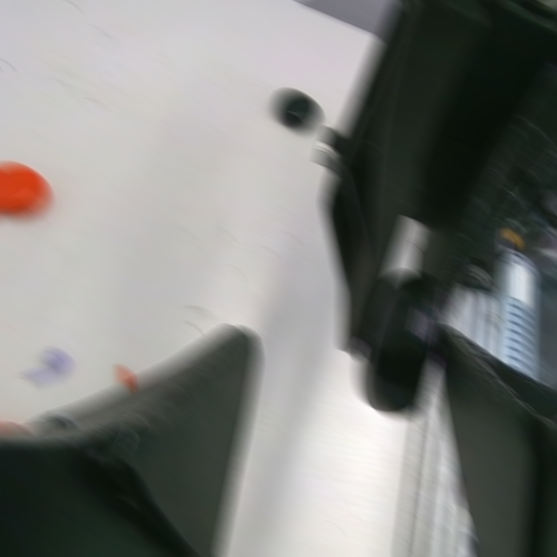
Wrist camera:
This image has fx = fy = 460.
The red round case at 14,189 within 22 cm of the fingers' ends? Nope.
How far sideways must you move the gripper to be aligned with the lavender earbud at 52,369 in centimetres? Roughly 24.3 cm to the left for the lavender earbud at 52,369.
